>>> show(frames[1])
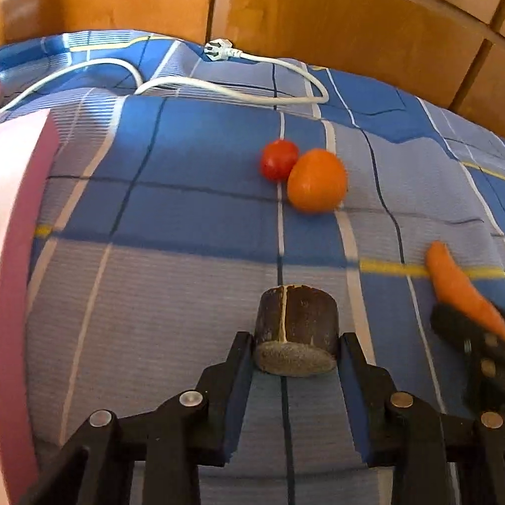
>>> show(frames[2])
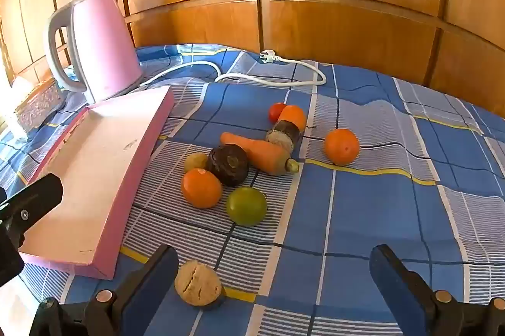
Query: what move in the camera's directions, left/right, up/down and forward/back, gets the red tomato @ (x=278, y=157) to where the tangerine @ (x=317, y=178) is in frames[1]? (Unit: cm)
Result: right: 2.3, down: 2.1 and back: 2.1
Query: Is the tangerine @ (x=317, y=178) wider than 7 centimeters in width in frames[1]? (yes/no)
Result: No
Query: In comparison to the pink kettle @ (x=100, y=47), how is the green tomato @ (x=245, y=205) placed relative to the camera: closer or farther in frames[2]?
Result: closer
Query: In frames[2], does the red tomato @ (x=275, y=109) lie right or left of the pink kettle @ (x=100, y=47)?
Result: right
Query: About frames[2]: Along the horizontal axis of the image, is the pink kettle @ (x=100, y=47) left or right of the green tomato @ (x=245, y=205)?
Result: left
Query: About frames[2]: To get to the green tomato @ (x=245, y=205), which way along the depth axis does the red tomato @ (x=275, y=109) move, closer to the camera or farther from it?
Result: closer
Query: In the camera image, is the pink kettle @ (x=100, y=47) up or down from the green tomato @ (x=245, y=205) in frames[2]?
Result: up
